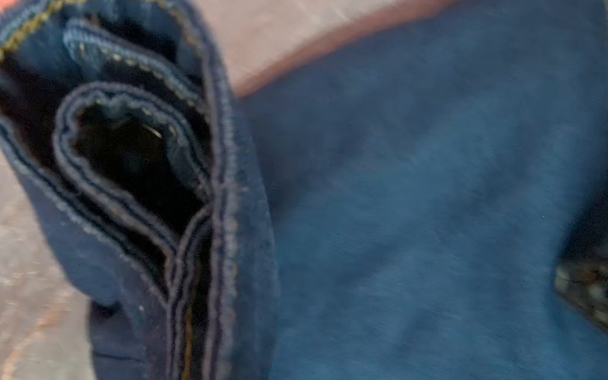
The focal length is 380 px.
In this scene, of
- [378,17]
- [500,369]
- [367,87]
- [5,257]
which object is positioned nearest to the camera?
[500,369]

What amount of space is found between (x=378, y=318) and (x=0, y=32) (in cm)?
17.6

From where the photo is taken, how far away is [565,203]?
0.183 metres

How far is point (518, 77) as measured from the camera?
0.192 m

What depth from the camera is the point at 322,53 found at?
0.239m

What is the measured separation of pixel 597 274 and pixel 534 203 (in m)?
0.031

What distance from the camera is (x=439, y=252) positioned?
0.186 metres

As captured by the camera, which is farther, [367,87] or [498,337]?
[367,87]

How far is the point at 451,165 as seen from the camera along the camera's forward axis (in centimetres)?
18.9

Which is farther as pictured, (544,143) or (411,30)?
(411,30)

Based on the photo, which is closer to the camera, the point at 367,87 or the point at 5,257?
the point at 367,87

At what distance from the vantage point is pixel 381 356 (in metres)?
0.183

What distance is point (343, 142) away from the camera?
20.1cm

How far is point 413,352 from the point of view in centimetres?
18.2

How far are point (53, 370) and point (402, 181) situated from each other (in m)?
0.259

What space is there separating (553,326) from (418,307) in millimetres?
48

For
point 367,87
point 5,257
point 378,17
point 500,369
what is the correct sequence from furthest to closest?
point 5,257 → point 378,17 → point 367,87 → point 500,369

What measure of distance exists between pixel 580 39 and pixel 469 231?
0.090m

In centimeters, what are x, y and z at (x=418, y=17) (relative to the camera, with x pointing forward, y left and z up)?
(23.3, -6.1, 9.2)

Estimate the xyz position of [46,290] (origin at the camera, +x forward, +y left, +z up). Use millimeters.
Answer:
(248, 193, -72)

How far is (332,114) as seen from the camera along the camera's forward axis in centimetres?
20.9

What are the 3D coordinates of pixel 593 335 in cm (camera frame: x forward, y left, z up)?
(17.7, -10.7, -5.2)
